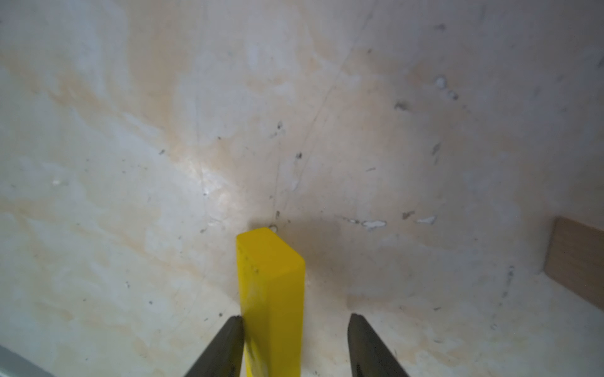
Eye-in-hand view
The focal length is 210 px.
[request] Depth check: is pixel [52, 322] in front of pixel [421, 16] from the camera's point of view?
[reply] No.
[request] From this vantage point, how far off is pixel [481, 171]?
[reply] About 8 cm.
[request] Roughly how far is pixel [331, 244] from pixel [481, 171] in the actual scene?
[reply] I get 6 cm.
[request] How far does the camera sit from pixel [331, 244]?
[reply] It's 9 cm away.
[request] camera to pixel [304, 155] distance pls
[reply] About 8 cm.
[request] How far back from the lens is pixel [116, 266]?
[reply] Approximately 10 cm.
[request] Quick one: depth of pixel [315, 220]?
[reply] I'd estimate 9 cm.
